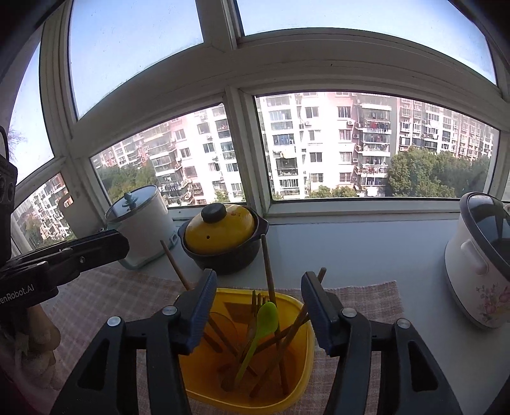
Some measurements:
(1) Tell me the distance between the yellow lid @ <222, 226> and the rice cooker @ <140, 215>.
Solution: 21.0 centimeters
(2) Quick one: the green plastic spoon @ <268, 313> or the yellow lid @ <222, 226>, which is farther out from the camera?
Solution: the yellow lid
(3) How long is the yellow lid @ <222, 226> in actual size?
Solution: 14.4 centimeters
